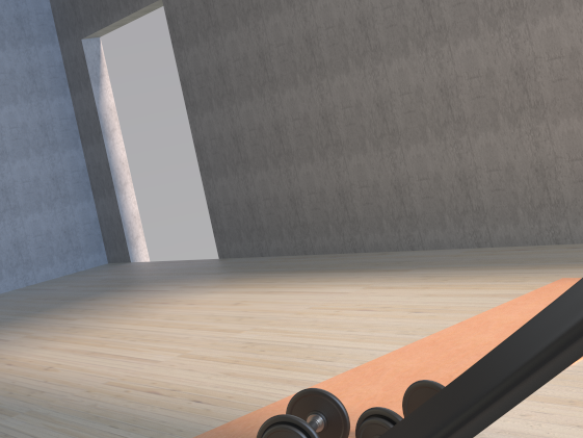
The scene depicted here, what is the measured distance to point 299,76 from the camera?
5.96 m

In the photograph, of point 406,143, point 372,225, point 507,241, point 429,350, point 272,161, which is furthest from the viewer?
point 272,161

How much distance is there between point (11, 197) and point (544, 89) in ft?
16.8

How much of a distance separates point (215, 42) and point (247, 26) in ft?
1.33

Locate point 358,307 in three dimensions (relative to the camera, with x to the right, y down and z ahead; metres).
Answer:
(0.30, 0.40, 4.23)

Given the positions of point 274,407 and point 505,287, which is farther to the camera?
point 505,287

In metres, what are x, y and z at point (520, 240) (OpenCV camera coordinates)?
(1.19, 0.11, 4.92)

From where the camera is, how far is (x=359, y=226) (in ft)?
19.2

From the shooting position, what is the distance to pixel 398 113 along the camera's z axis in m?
5.37

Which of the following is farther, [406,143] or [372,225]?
[372,225]

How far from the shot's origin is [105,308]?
5807 mm

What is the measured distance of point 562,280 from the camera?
3.91m

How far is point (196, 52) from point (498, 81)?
270 cm

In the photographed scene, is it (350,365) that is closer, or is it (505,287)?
(350,365)

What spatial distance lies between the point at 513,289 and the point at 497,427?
1.61m

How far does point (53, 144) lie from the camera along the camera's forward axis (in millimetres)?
8361

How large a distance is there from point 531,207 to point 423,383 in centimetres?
270

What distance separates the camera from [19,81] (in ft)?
26.8

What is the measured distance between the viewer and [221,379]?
3.44m

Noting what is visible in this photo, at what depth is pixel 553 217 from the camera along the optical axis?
186 inches

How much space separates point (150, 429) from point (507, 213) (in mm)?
2621

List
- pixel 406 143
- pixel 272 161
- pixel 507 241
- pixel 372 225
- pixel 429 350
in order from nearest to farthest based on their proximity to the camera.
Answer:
pixel 429 350
pixel 507 241
pixel 406 143
pixel 372 225
pixel 272 161

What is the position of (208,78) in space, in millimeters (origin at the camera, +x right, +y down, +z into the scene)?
(-613, -1035, 6733)
